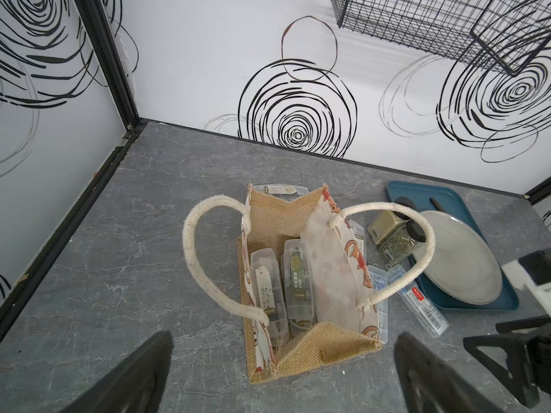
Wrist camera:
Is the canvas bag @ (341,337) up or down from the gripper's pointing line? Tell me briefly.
Move the gripper down.
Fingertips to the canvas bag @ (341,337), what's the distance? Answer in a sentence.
The separation between the fingertips and the canvas bag measures 18.9 centimeters.
